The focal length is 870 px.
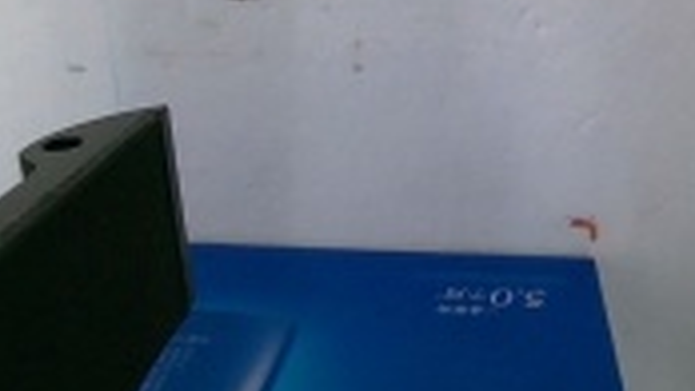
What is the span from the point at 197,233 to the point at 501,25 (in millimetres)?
123

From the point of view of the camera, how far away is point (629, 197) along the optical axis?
0.921 feet

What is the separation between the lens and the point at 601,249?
0.29m

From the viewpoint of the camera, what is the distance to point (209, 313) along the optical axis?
267mm

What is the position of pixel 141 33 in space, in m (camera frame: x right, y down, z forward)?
(-0.062, -0.051, 0.281)

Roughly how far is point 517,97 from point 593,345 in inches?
3.19

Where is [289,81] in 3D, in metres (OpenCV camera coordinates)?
(-0.017, -0.036, 0.281)

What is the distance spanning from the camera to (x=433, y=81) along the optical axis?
27.4cm

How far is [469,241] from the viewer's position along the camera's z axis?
0.29m

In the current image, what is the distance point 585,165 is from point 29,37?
17.8 cm

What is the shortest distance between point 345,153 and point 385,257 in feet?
0.12

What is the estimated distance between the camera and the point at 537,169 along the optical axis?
0.28 m

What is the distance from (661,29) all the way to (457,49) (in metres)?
0.06

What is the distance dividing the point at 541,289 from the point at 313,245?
0.08 metres

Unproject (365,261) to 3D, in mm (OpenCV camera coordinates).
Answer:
(7, 21, 293)

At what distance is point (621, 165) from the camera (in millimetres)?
276

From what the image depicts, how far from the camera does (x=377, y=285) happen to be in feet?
0.91

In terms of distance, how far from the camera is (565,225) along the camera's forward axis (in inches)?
11.34
